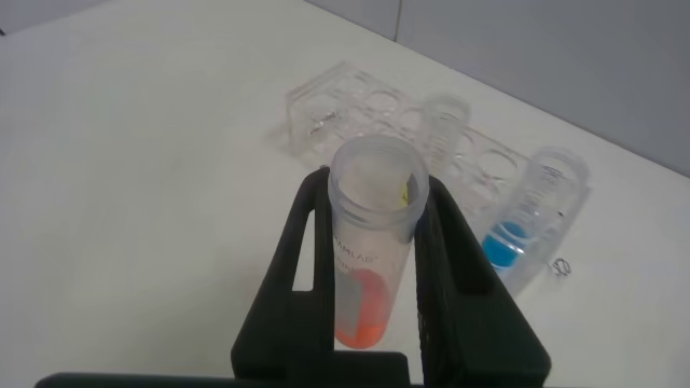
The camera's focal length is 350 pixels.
Tell me the distance from the viewpoint to the tube located at <373, 259>. I need it in meters. Roughly is fine. Number only.
0.12
Which is at less depth: point <218, 163> or point <196, 250>?
point <196, 250>
What is the depth value of point <469, 306>? I need it in meters. Roughly is fine. Number only.
0.08
Would you say point <108, 38> or point <240, 148> is farther from the camera?
point <108, 38>
From where the camera stands, is point <402, 350> or point <205, 119> closer?
point <402, 350>
